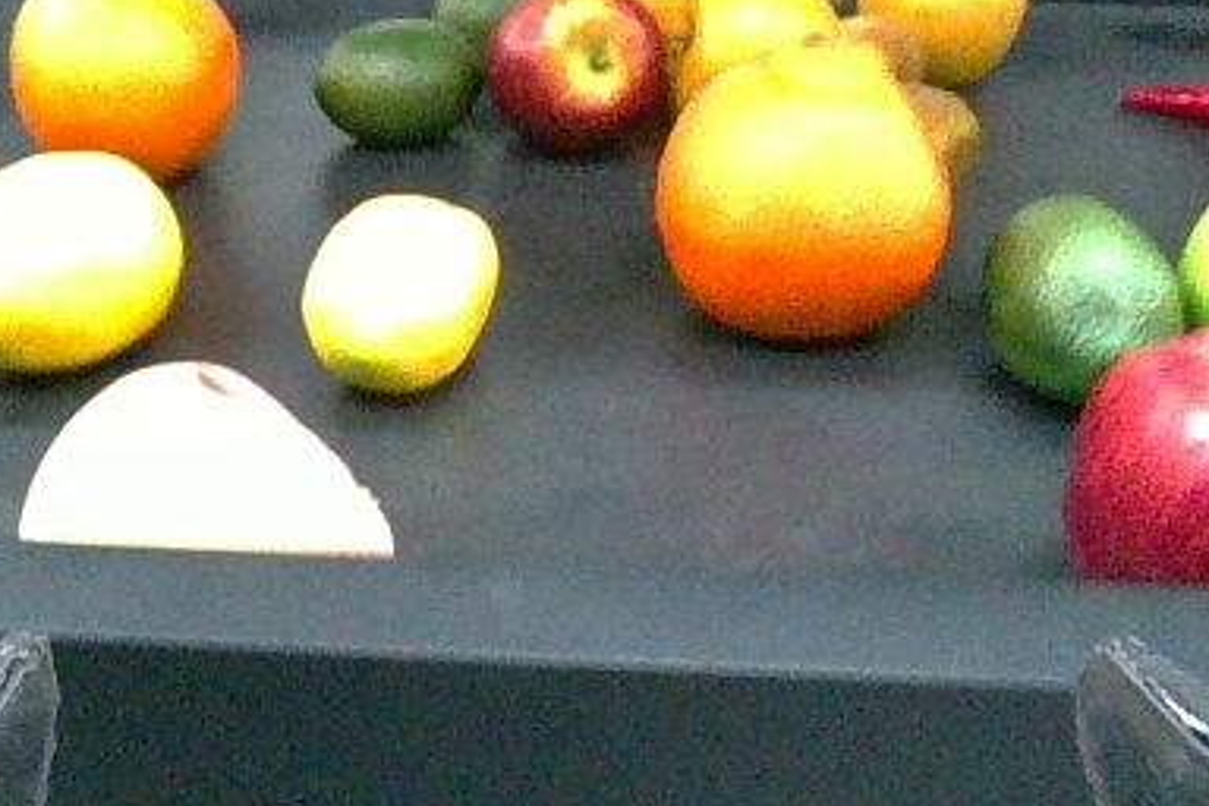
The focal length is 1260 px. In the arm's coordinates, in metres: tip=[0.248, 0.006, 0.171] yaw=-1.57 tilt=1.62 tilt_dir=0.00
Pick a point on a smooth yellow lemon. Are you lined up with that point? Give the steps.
Smooth yellow lemon: pixel (398, 291)
Going straight down, the gripper lands: below the picture
Offset right in the picture ≈ -0.027 m
Offset up in the picture ≈ 0.276 m
Picture right, in the arm's axes = (cos(yaw), sin(yaw)) = (cos(-1.57), sin(-1.57)) = (0.001, -1.000)
Picture up, in the arm's axes = (-sin(yaw), cos(yaw)) = (1.000, 0.001)
Move = offset right × picture right + offset up × picture up = -0.027 × (0.001, -1.000) + 0.276 × (1.000, 0.001) = (0.276, 0.027) m
New position = tip + move = (0.248, 0.006) + (0.276, 0.027) = (0.524, 0.033) m
Length of the move = √(0.276² + 0.027²) = 0.277 m
Lined up (within 0.02 m)? 0.277 ≥ 0.02, so no
